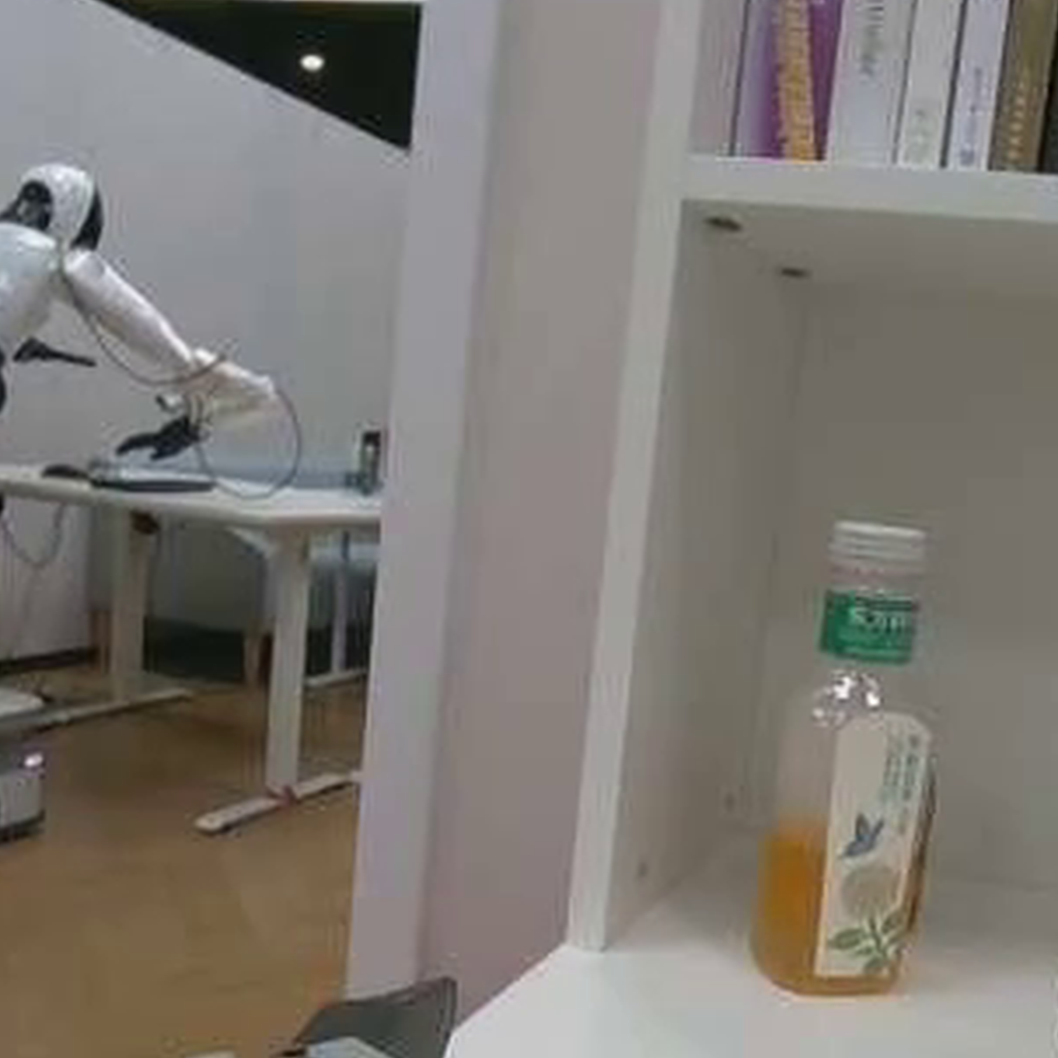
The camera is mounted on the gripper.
To grasp the tall bottle near (846,846), what opening width is needed?
2.5 inches
The tall bottle near (846,846) — real length?
7.9 inches
Camera-to-tall bottle near (846,846) range?
23.0 inches
